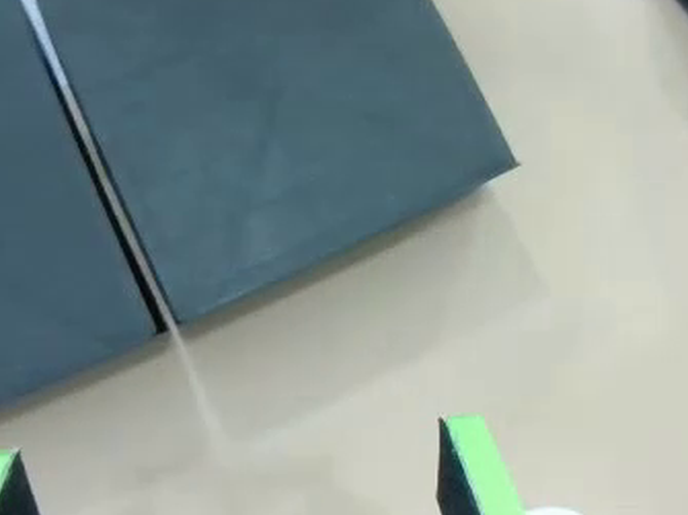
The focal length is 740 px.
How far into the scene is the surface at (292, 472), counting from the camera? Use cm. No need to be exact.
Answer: About 42 cm.
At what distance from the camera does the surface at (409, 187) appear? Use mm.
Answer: About 416 mm.
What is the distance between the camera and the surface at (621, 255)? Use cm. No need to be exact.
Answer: About 48 cm.
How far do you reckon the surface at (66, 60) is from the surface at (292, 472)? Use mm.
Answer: About 271 mm.
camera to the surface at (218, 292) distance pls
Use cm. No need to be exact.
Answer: About 39 cm.
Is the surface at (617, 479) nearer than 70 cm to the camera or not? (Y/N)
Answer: Y.
